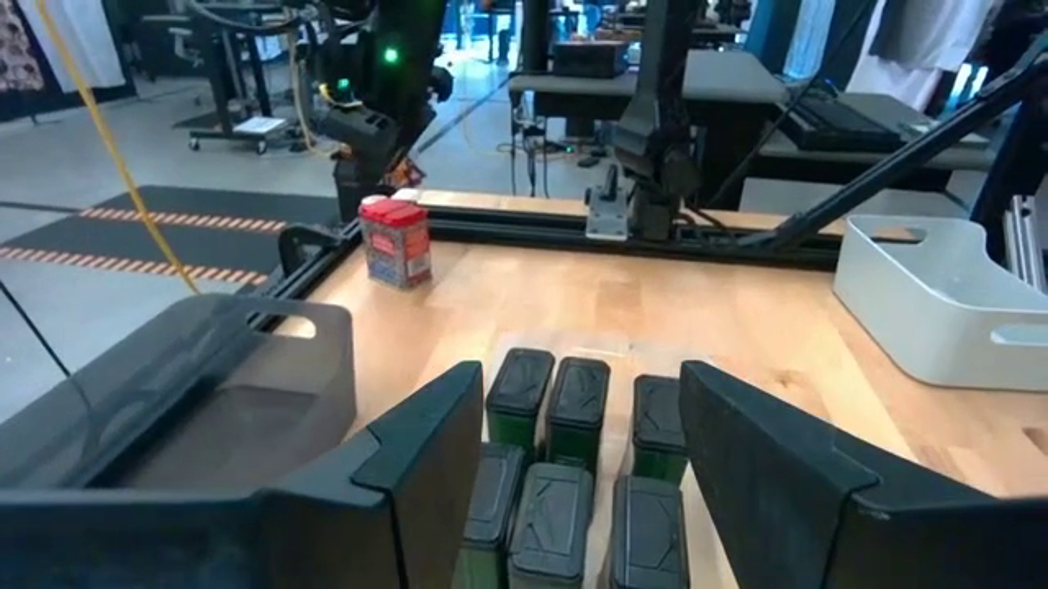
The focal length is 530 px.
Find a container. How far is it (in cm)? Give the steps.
Location: (573, 416)
Opposite edges: (549, 410), (603, 417)
Size in the image = √((603 - 549)² + (417 - 410)²) = 54 px
Real size ≈ 2.9 cm
Distance = focal length · real size / size in the image = 530 · 2.9 / 54 = 28.5 cm
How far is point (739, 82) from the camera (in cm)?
90.4
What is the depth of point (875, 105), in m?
1.02
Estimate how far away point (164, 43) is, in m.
5.27
